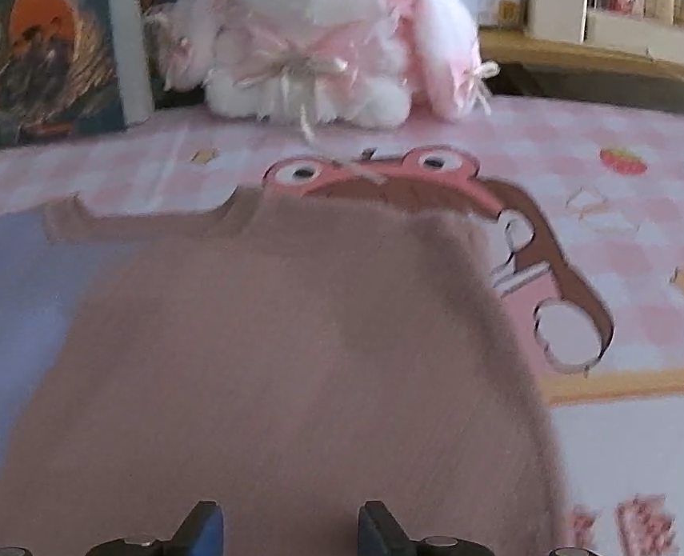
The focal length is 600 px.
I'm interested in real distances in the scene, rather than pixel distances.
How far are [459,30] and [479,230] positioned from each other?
17.4cm

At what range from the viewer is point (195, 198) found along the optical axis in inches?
14.59

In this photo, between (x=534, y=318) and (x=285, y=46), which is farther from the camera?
(x=285, y=46)

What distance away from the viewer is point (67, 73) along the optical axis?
0.428 meters

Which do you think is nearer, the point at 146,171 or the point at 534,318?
the point at 534,318

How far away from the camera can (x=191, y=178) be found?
15.42 inches

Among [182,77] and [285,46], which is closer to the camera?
[285,46]

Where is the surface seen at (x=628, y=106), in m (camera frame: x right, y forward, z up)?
(0.265, 0.494, 0.167)

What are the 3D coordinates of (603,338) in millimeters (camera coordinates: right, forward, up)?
(124, 263, -25)

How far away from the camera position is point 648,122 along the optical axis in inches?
18.18

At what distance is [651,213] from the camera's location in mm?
347

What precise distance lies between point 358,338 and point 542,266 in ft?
0.412

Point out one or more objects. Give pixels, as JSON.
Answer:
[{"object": "dusty-pink ribbed knit sweater", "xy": [298, 369]}]

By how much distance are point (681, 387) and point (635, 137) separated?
26.9cm

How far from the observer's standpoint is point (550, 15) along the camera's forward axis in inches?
18.90

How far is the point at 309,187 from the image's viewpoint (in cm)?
37.2

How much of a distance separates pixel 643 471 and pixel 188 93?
43.4 cm

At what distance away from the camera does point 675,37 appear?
1.536ft
